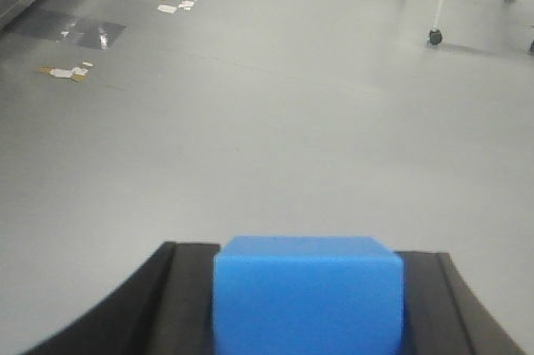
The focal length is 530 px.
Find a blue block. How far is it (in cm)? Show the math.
Location: (310, 339)
Edges: (215, 342), (401, 342)
Span in the image = 401 − 215 = 186 px
Physical span ≈ 3.6 cm
Distance from the camera = focal length × physical span / span in the image = 530 × 3.6 / 186 = 10.3 cm
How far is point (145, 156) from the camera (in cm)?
147.0
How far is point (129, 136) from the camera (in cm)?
152.0
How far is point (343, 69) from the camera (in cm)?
187.5
